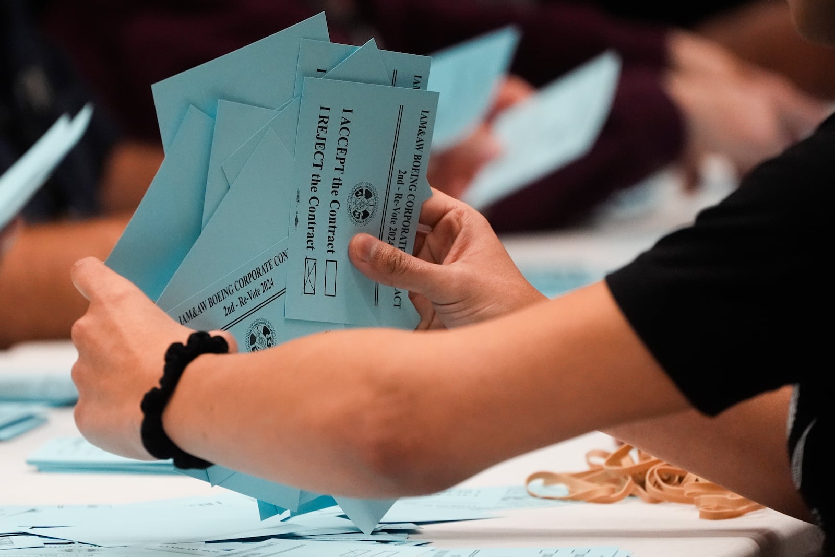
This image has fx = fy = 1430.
Let me know the length of the blue paper held in background at (548,129).
140 mm

how far away is the blue paper held in background at (548,129) from the camera in this shot
957 mm

